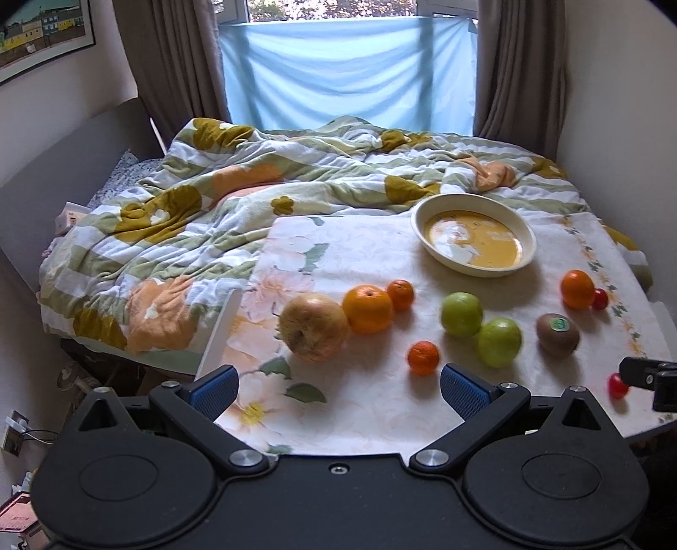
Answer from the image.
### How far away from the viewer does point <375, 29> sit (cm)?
Roughly 109.7 centimetres from the viewpoint.

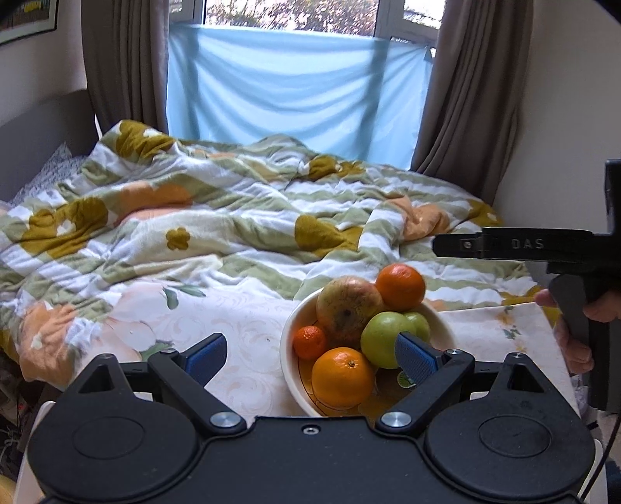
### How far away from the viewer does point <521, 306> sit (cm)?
Roughly 37.6 centimetres from the viewpoint.

